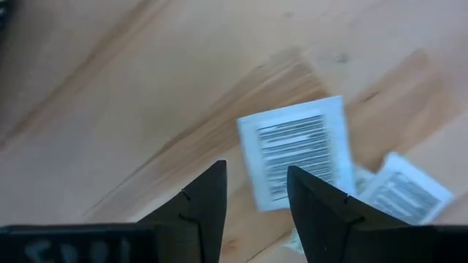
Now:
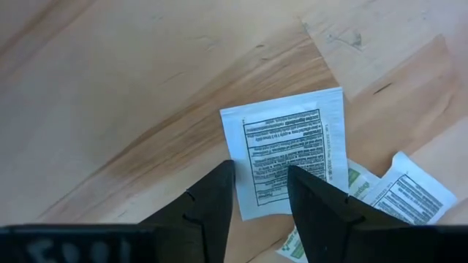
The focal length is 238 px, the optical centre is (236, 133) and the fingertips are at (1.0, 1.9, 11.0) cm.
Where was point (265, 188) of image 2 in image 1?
[278, 184]
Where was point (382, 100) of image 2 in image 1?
[372, 107]
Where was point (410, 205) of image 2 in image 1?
[406, 201]
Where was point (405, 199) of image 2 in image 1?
[401, 195]
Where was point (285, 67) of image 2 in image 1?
[284, 82]
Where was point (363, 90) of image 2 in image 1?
[353, 98]
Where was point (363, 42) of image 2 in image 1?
[348, 59]
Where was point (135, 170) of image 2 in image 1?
[170, 167]
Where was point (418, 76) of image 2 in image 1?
[403, 84]
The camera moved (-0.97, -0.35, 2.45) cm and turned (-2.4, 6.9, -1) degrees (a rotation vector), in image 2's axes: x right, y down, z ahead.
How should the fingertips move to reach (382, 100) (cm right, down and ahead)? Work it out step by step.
Same point in image 1: (372, 107)
Lens distortion: small
Without the rotation = (372, 107) rotated by (2.4, -6.9, 1) degrees = (337, 101)
Disparity in x = 337 - 382 = -45 px
Pixels from centre = 337 - 236 = 101 px
Depth = (focal length * move right - pixels from centre * move ahead) / disparity = (238 * (-0.97) - 101 * 2.45) / (-45) = (-230.86 - 247.45) / (-45) = -478.31 / (-45) = 10.6 cm
Right of the camera = (x - centre x) * depth / focal length = (382 - 236) * 10.6 / 238 = 6.5 cm
Down from the camera = (y - centre y) * depth / focal length = (100 - 133) * 10.6 / 238 = -1.5 cm
Offset = (right, down, depth) - fingertips = (6.5, -1.5, 10.6) - (1.0, 1.9, 11.0) = (5.5, -3.4, -0.4) cm
Between the fingers? no
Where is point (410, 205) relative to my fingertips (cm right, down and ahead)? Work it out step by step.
Same point in image 1: (406, 201)
Lens distortion: small
Without the rotation = (406, 201) rotated by (2.4, -6.9, 1) degrees = (363, 188)
Disparity in x = 363 - 410 = -47 px
Pixels from centre = 363 - 236 = 127 px
Depth = (focal length * move right - pixels from centre * move ahead) / disparity = (238 * (-0.97) - 127 * 2.45) / (-47) = (-230.86 - 311.15) / (-47) = -542.01 / (-47) = 11.5 cm
Right of the camera: about 8.6 cm
Down from the camera: about 3.5 cm
Offset = (right, down, depth) - fingertips = (8.6, 3.5, 11.5) - (1.0, 1.9, 11.0) = (7.6, 1.6, 0.5) cm
Between the fingers? no
